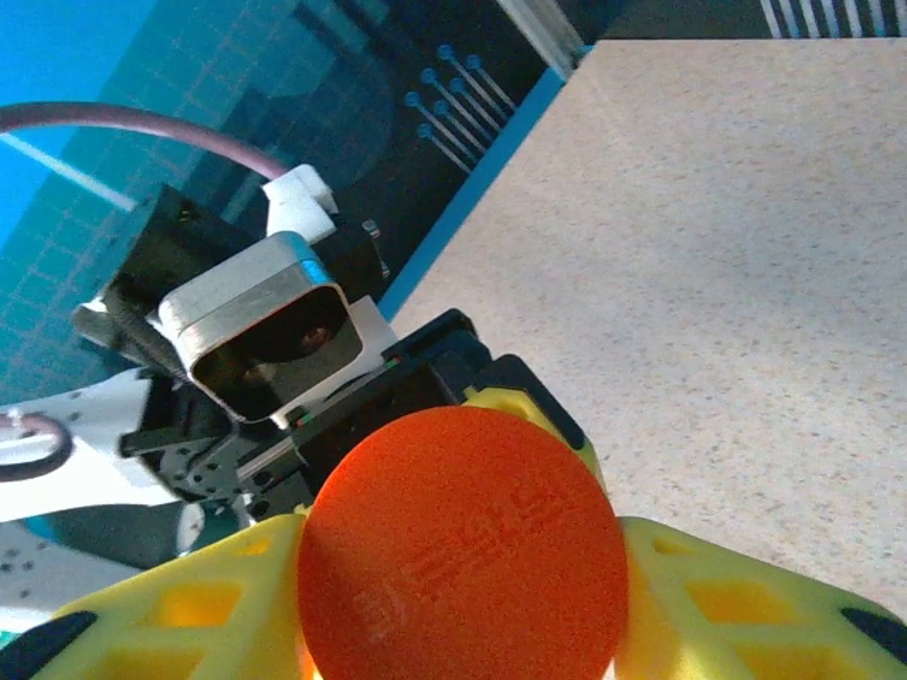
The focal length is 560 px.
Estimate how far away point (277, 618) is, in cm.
6.6
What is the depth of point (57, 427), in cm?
27.8
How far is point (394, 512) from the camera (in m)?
0.081
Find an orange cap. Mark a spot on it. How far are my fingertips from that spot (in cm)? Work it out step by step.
Where the fingertips would meet: pixel (463, 551), depth ≈ 9.3 cm
Orange cap: pixel (461, 548), depth ≈ 7.9 cm
Ahead = object depth − fingertip depth = 7.9 − 9.3 = -1.4 cm
Right of the fingertips ≈ -0.1 cm
Down from the fingertips ≈ -0.6 cm
Total distance = √(ahead² + right² + down²) = √((-1.4)² + (-0.1)² + (-0.6)²) = 1.5 cm
